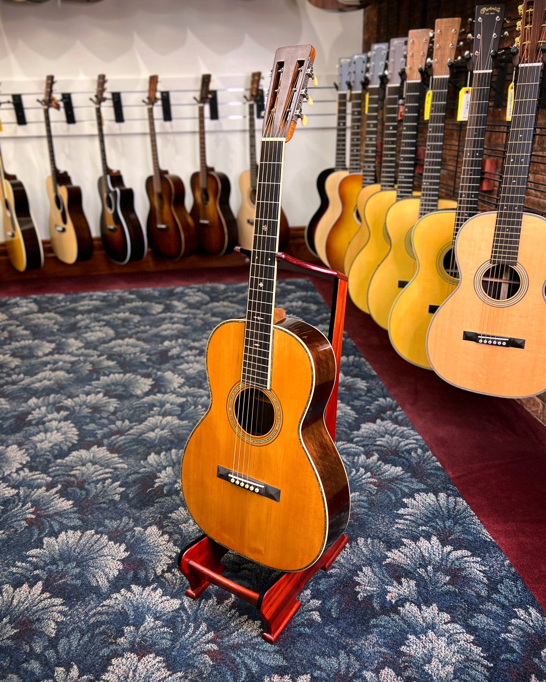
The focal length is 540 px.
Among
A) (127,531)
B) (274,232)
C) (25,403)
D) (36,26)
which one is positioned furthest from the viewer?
(36,26)

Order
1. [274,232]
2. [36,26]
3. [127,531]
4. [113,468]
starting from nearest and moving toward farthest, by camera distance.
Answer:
[274,232]
[127,531]
[113,468]
[36,26]

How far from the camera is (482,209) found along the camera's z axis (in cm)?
276

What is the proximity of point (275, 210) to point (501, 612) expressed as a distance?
4.03 ft

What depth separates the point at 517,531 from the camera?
1751 millimetres

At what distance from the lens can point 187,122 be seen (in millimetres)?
4363

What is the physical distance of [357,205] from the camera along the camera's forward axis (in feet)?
11.0

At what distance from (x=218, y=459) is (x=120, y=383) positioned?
56.4 inches

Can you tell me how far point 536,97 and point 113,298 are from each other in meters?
2.98

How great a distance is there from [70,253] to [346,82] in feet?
7.96

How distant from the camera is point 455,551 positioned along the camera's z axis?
1.67m

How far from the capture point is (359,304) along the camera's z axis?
125 inches

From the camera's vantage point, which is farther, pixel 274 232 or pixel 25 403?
pixel 25 403

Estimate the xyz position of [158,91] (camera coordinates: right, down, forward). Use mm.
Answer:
(-873, -1906, 4125)

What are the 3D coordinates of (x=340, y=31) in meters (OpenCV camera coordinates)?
(0.54, -2.47, 4.30)

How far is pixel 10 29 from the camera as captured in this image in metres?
3.96

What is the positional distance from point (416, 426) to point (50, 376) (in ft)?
6.07

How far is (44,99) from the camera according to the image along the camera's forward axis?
395cm

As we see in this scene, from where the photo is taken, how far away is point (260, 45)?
4.28m

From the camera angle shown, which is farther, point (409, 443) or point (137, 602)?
point (409, 443)

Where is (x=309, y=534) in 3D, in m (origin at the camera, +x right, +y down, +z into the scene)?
(0.09, 0.47, 1.31)

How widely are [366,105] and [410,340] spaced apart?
1.98 m

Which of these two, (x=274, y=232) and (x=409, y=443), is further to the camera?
(x=409, y=443)
